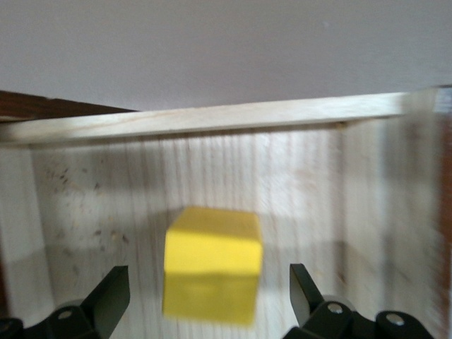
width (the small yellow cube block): 54 millimetres
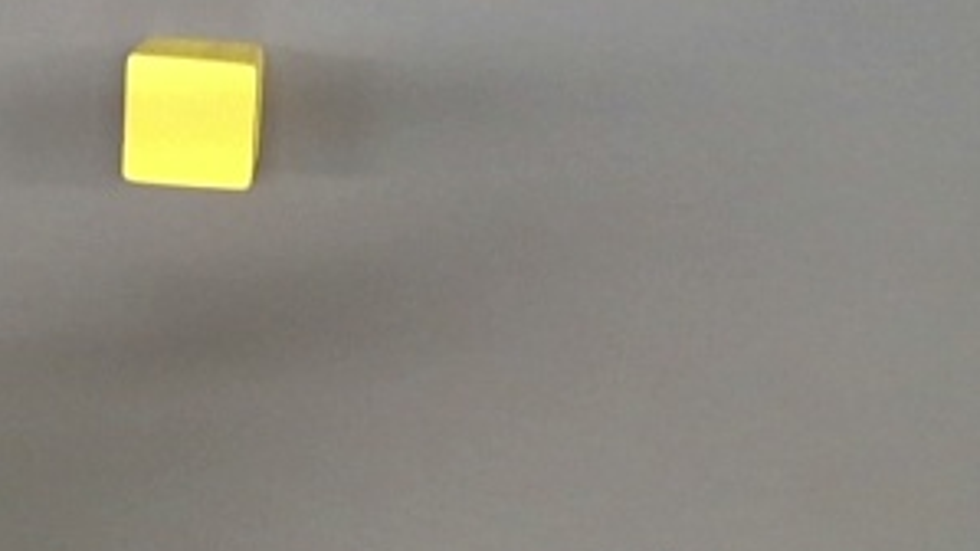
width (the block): 53 millimetres
